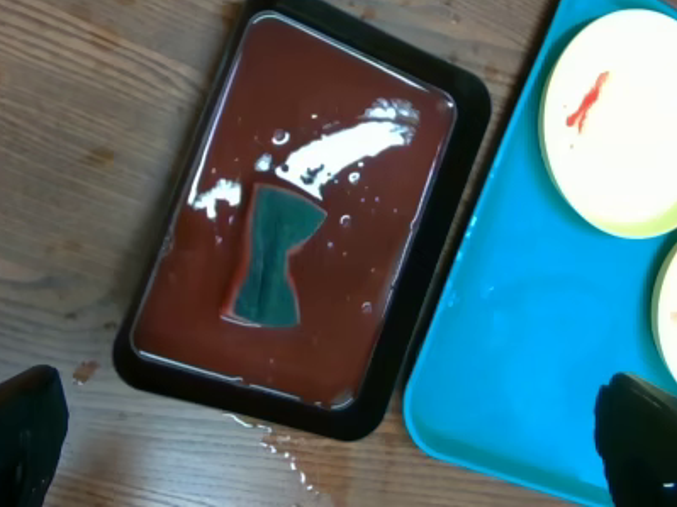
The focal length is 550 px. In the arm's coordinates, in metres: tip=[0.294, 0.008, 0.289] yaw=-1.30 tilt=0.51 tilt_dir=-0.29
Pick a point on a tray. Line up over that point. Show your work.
Tray: pixel (540, 329)
Spot straight below the gripper: (208, 238)
Gap right in the picture ≈ 0.268 m
Gap up in the picture ≈ -0.080 m
Picture right, in the arm's axes = (cos(yaw), sin(yaw)) = (cos(-1.30), sin(-1.30)) = (0.267, -0.964)
Picture up, in the arm's axes = (-sin(yaw), cos(yaw)) = (0.964, 0.267)
Move = gap right × picture right + gap up × picture up = 0.268 × (0.267, -0.964) + (-0.080) × (0.964, 0.267) = (-0.006, -0.280) m
New position = tip + move = (0.294, 0.008) + (-0.006, -0.280) = (0.288, -0.272) m
Distance to move = √((-0.006)² + (-0.280)²) = 0.280 m
Lined up to begin with (within 0.02 m)? 0.280 ≥ 0.02, so no
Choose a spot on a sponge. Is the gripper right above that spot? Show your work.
Sponge: pixel (287, 217)
Spot straight below the gripper: (208, 238)
Gap right in the picture ≈ 0.055 m
Gap up in the picture ≈ 0.014 m
Picture right, in the arm's axes = (cos(yaw), sin(yaw)) = (cos(-1.30), sin(-1.30)) = (0.267, -0.964)
Picture up, in the arm's axes = (-sin(yaw), cos(yaw)) = (0.964, 0.267)
Move = gap right × picture right + gap up × picture up = 0.055 × (0.267, -0.964) + 0.014 × (0.964, 0.267) = (0.028, -0.049) m
New position = tip + move = (0.294, 0.008) + (0.028, -0.049) = (0.322, -0.041) m
Distance to move = √(0.028² + (-0.049)²) = 0.056 m
Lined up (within 0.02 m)? 0.056 ≥ 0.02, so no
